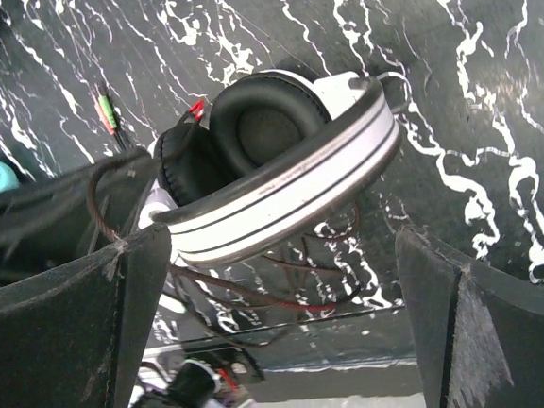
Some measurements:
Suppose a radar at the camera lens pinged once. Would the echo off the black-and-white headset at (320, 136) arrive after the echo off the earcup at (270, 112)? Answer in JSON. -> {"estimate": "no"}
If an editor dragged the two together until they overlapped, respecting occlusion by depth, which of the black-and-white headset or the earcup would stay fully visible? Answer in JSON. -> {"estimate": "the black-and-white headset"}
